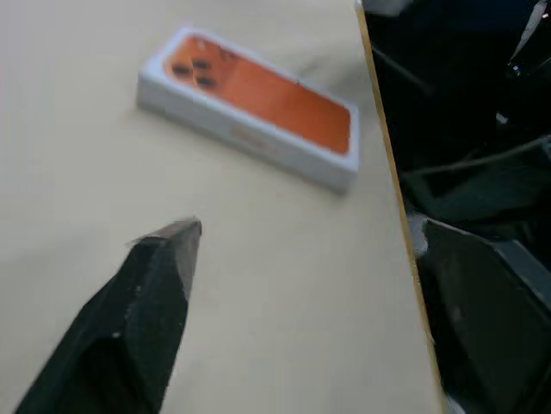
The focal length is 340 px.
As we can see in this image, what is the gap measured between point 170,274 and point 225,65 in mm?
209

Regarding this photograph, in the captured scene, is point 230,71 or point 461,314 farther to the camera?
point 230,71

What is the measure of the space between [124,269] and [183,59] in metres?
0.203

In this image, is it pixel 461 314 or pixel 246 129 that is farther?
pixel 246 129

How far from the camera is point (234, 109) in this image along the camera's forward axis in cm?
22.3

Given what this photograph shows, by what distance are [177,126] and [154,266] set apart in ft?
0.569

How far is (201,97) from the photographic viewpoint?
0.715 feet

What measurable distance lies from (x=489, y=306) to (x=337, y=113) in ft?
0.720

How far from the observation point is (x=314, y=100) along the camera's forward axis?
268 mm

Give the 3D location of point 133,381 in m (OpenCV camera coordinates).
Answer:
(-0.026, 0.031, 0.060)

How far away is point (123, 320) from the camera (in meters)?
0.057

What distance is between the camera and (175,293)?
7.6 centimetres

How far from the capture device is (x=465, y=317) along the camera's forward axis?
0.080m

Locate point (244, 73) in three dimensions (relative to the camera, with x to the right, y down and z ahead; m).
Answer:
(-0.023, -0.099, 0.249)

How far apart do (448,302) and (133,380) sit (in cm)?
7.7

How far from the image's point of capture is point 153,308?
6.5 cm

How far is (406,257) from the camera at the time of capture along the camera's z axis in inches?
9.63

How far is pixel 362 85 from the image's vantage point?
360 millimetres

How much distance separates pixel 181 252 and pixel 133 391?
1.24 inches

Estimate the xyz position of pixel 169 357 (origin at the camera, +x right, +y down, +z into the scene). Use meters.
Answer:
(-0.023, 0.032, 0.072)

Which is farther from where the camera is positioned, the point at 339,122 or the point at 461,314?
the point at 339,122
